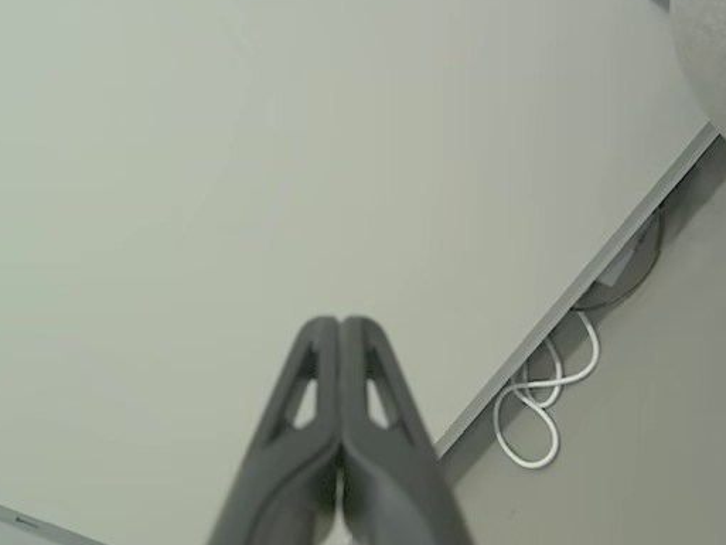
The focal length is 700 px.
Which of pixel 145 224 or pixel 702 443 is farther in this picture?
pixel 145 224

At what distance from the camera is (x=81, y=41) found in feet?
2.150

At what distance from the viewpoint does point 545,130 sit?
28.83 inches

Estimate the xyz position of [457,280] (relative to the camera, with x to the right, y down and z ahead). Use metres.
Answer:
(0.108, 0.011, 0.805)

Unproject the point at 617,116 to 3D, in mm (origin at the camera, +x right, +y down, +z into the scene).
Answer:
(264, -162, 732)

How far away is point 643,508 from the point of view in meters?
0.677

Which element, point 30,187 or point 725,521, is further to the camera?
point 30,187

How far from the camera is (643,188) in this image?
77.3 cm

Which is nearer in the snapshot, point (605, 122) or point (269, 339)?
point (605, 122)

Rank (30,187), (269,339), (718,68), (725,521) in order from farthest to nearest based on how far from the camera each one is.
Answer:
(269,339)
(30,187)
(725,521)
(718,68)

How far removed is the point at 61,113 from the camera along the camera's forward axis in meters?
0.682

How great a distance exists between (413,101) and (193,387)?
1.411 ft

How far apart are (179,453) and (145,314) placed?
0.211 m

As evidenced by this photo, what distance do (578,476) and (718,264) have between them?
0.277 metres

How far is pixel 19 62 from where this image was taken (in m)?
0.658

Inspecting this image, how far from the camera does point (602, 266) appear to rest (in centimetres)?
81.0

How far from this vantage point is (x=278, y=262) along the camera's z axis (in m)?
0.775

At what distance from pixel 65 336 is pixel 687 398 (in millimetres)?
682

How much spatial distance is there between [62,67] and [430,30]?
0.355 m

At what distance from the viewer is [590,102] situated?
0.724 meters

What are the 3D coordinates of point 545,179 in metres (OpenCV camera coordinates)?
(0.196, -0.100, 0.757)

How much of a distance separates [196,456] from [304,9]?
0.565 meters

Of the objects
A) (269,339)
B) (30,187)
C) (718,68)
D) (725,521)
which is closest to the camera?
(718,68)
